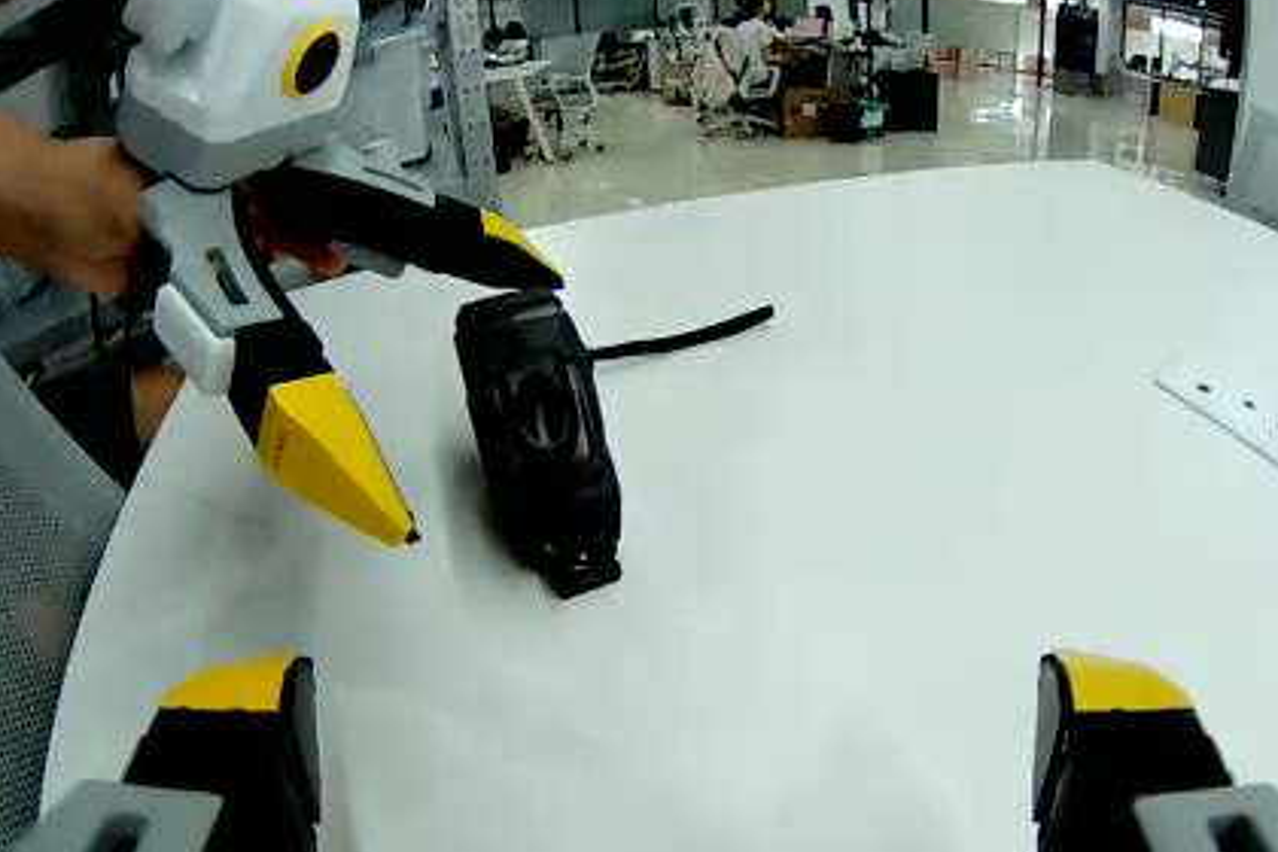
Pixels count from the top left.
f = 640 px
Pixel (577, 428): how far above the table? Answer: It's 5.4 cm up.
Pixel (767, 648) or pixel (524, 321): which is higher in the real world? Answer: It's pixel (524, 321).
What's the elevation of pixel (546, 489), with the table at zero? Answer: It's 3.6 cm up.
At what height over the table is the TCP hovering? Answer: I'd estimate 6.0 cm.
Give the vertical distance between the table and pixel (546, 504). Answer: Its height is 3.1 cm.
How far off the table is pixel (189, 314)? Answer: It's 12.9 cm up.
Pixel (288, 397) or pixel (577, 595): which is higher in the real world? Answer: Pixel (288, 397) is higher.
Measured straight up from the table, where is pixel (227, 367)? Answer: Its height is 11.5 cm.
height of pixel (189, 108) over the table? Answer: It's 18.0 cm up.
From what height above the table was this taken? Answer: It's 17.6 cm up.
